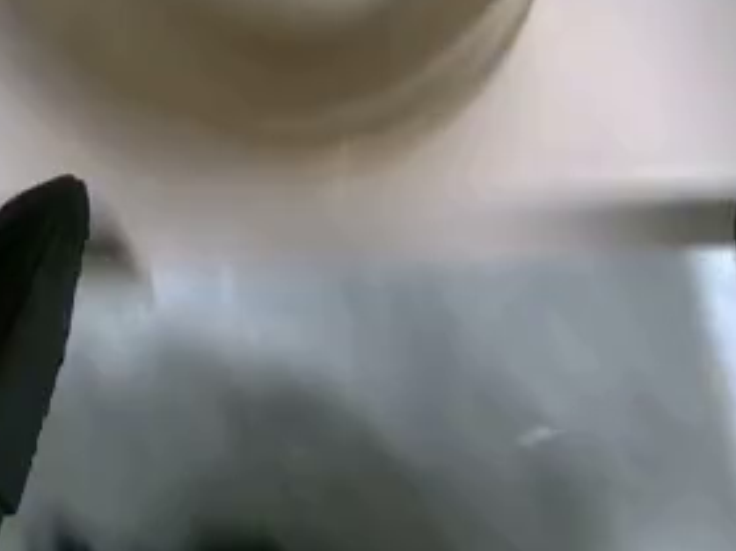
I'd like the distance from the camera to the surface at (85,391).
About 27.3 in
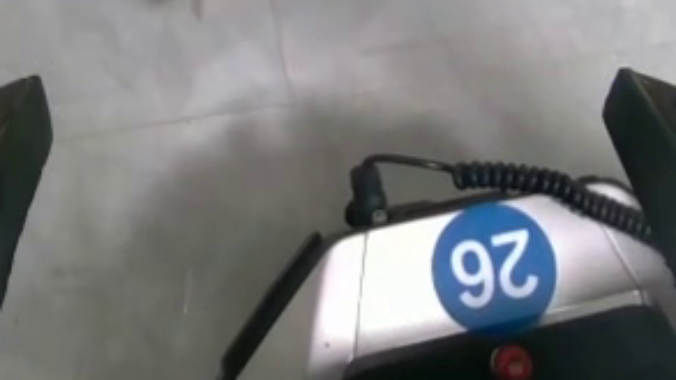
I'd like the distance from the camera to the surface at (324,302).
About 21.7 in
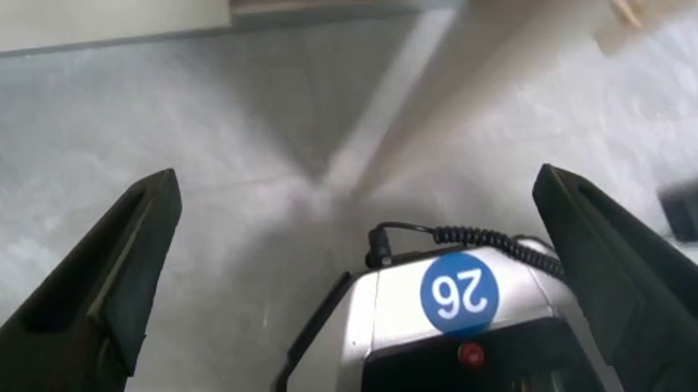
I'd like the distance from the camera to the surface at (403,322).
About 21.6 in
